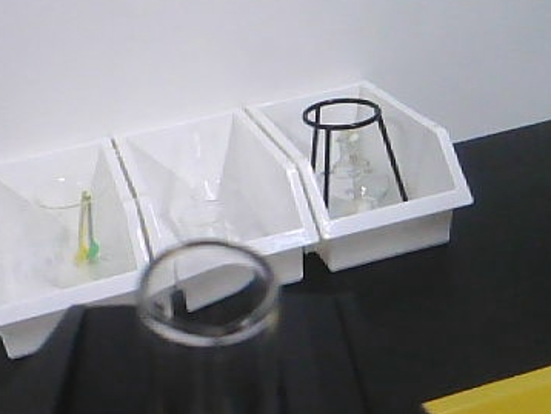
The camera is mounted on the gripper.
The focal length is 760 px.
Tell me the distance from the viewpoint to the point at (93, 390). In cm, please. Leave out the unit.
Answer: 9.4
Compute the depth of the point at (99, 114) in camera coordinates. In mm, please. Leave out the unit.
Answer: 824
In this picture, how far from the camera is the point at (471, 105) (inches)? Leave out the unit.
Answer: 38.7
